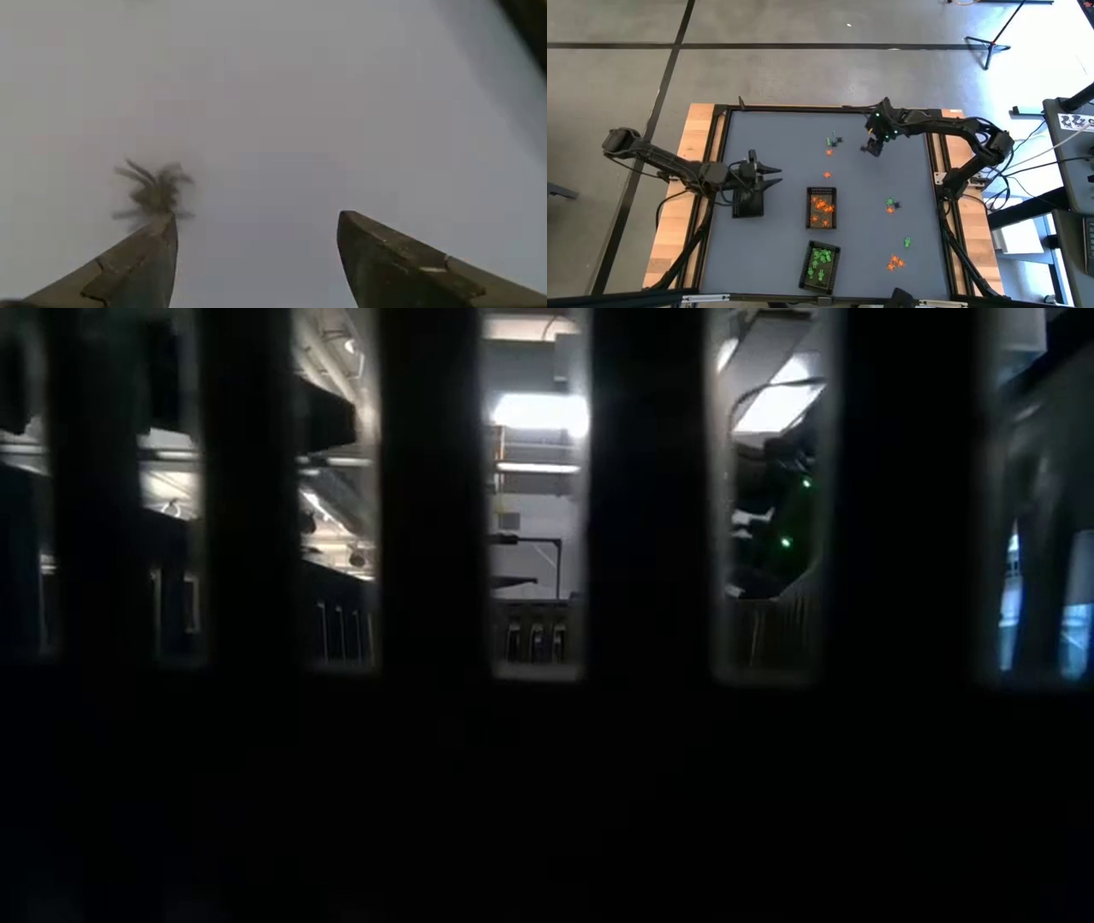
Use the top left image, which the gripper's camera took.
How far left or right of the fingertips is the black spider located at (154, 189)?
4.0 cm left
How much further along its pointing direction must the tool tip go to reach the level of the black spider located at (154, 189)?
~4.7 cm
